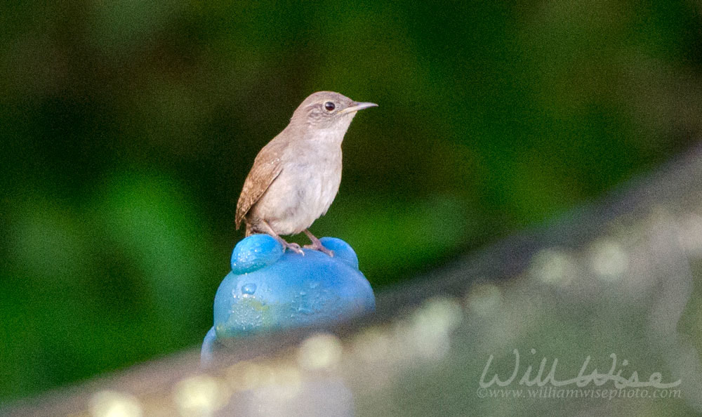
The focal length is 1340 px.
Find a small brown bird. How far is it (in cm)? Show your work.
Location: (299, 171)
Edge pixels: (267, 232), (340, 94)
Size in the image = sqrt((340 - 267)^2 + (232 - 94)^2) = 156 px
Actual size: about 6.1 cm
Depth = focal length * actual size / size in the image = 1340 * 6.1 / 156 = 52.4 cm
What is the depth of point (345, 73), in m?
0.665
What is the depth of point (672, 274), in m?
0.337
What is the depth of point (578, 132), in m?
0.671
